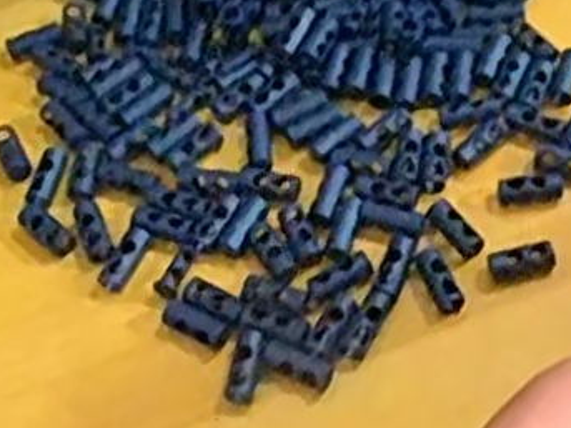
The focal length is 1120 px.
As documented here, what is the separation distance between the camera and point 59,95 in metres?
0.358

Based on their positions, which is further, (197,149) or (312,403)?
(197,149)

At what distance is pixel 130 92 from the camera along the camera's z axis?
1.152 ft

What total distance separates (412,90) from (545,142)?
0.044 meters

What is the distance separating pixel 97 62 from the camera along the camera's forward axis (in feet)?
1.186

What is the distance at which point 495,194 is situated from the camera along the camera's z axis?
0.321m

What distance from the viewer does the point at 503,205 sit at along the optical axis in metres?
0.320

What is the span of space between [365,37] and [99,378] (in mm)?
133

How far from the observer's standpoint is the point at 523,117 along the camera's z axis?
33.0cm

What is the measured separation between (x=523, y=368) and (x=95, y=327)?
0.117 metres

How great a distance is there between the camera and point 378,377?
29.6 cm

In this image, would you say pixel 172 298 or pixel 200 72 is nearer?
pixel 172 298

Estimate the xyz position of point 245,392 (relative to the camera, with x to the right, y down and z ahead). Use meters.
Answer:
(-0.010, 0.046, 0.294)

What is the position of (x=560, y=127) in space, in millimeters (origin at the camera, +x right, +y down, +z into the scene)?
(82, -26, 328)

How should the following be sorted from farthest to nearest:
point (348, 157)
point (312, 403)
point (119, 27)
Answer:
1. point (119, 27)
2. point (348, 157)
3. point (312, 403)

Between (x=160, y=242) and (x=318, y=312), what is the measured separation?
5.3cm

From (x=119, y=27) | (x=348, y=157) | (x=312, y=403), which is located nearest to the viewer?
(x=312, y=403)

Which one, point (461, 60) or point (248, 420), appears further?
point (461, 60)

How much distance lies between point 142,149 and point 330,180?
59mm

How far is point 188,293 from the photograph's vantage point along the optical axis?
31.2cm

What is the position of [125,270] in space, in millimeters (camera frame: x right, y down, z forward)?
(-45, 16, 320)

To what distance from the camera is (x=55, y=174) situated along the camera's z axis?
340mm
